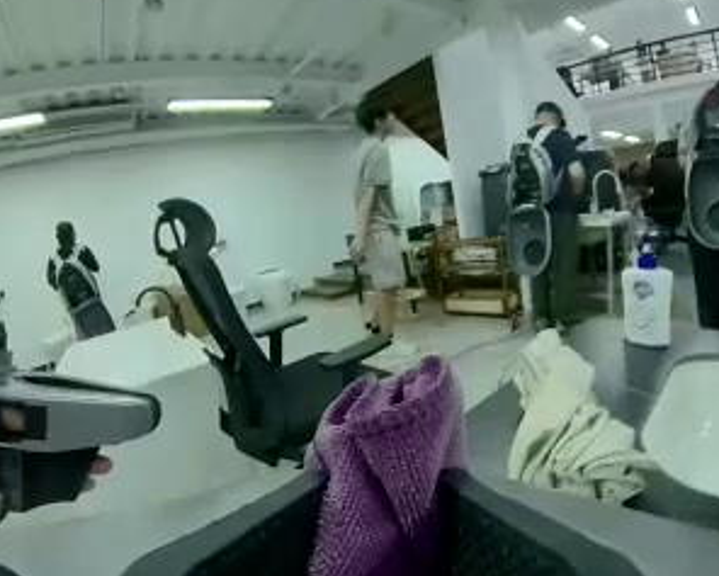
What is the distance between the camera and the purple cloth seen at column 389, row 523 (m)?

0.092 m

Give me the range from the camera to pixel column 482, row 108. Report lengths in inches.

127.8 in

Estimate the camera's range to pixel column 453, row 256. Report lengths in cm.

353.5 cm

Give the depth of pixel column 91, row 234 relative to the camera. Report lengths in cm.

383.5 cm

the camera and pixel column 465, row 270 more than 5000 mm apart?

no

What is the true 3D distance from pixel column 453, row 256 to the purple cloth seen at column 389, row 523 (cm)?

358.1 cm

